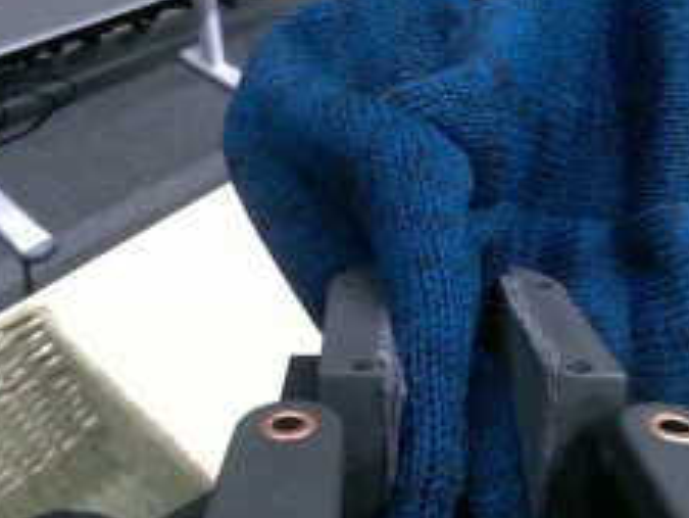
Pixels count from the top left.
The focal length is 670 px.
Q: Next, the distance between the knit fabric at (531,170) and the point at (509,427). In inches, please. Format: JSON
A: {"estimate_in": 1.7}
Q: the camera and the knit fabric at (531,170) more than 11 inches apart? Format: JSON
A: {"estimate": false}
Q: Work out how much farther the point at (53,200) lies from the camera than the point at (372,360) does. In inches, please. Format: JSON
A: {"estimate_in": 60.9}
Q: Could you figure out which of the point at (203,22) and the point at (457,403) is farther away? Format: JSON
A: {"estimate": "point at (203,22)"}
